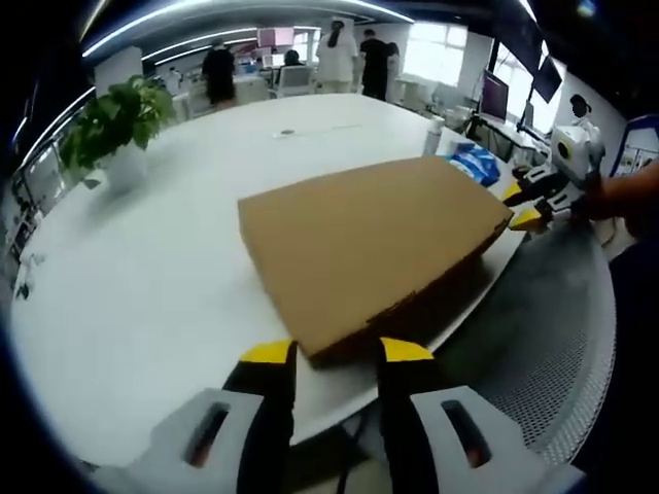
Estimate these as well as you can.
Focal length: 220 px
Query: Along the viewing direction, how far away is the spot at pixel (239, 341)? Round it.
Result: 0.19 metres
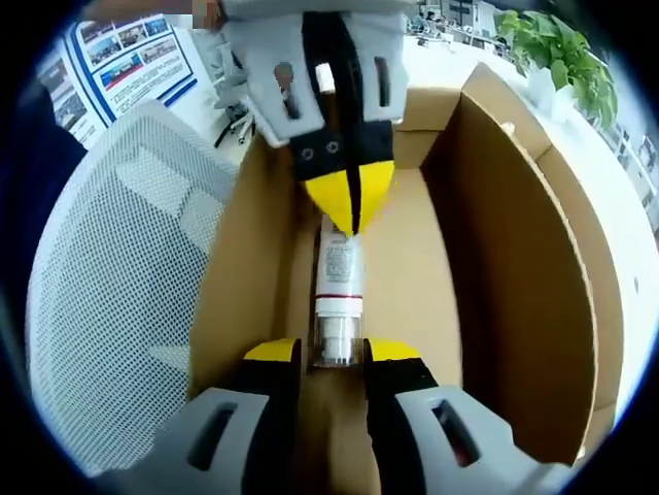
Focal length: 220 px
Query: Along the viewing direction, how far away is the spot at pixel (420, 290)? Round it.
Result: 0.14 metres
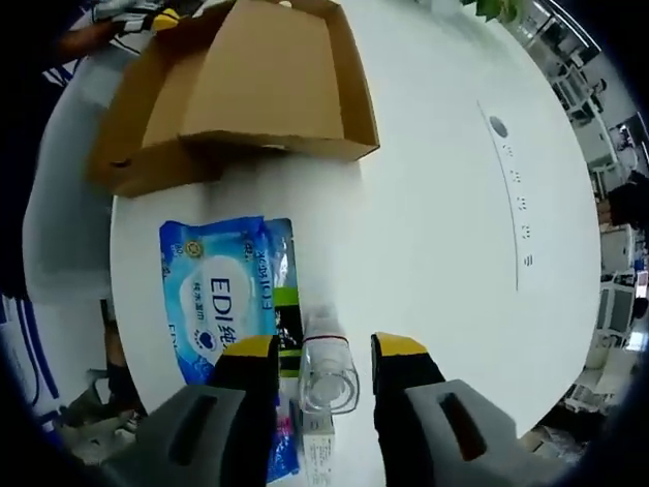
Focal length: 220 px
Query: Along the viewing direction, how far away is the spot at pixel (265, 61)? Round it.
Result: 0.16 metres
